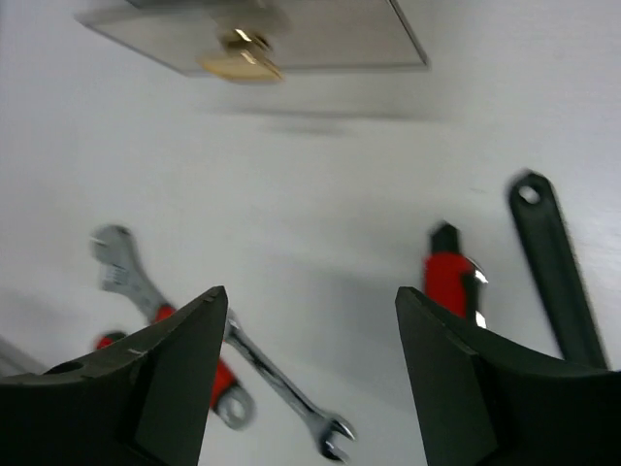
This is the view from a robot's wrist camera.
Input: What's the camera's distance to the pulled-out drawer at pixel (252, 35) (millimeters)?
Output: 166
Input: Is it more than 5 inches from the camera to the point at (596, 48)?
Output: Yes
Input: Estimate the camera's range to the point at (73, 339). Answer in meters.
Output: 0.432
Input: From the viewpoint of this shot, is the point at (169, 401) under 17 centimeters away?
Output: Yes
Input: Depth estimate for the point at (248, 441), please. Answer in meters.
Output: 0.307
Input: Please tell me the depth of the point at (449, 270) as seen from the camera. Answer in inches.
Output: 8.8
